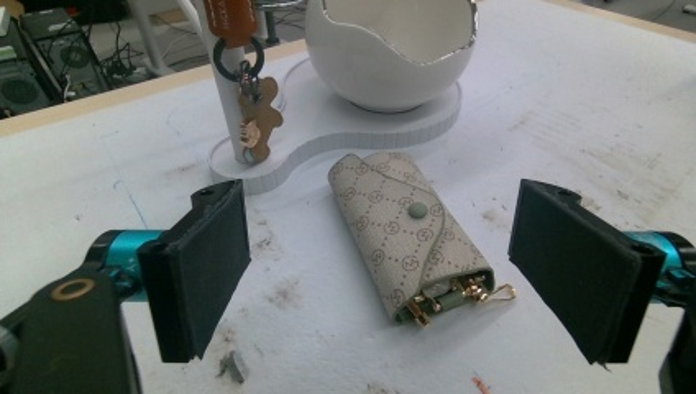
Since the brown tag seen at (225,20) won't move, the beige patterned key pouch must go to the left in the image to meet it.
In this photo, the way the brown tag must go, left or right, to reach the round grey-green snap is right.
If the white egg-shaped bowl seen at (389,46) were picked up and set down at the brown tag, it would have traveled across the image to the left.
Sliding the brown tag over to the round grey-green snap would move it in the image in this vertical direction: down.
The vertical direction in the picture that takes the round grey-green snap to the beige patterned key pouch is down.
